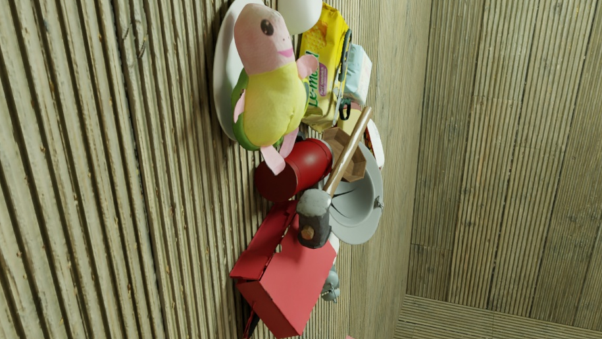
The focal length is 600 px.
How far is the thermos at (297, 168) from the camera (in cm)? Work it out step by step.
Edges: (256, 191), (331, 148)
Physical size across the line of sight ~ 15.1 cm
Size in pixels = sqrt((331 - 256)**2 + (191 - 148)**2) = 86 px
Distance = focal length * physical size / size in pixels = 600 * 15.1 / 86 = 105.3 cm
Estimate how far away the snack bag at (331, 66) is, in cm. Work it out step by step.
Edges: (331, 6), (313, 129)
Physical size across the line of sight ~ 24.2 cm
Size in pixels = sqrt((331 - 313)**2 + (129 - 6)**2) = 124 px
Distance = focal length * physical size / size in pixels = 600 * 24.2 / 124 = 117.1 cm
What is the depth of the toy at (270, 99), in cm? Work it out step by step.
Edges: (278, 12), (273, 173)
Physical size across the line of sight ~ 22.2 cm
Size in pixels = sqrt((278 - 273)**2 + (173 - 12)**2) = 161 px
Distance = focal length * physical size / size in pixels = 600 * 22.2 / 161 = 82.7 cm
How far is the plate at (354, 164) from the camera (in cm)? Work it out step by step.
Edges: (332, 127), (356, 181)
Physical size across the line of sight ~ 12.4 cm
Size in pixels = sqrt((356 - 332)**2 + (181 - 127)**2) = 59 px
Distance = focal length * physical size / size in pixels = 600 * 12.4 / 59 = 126.1 cm
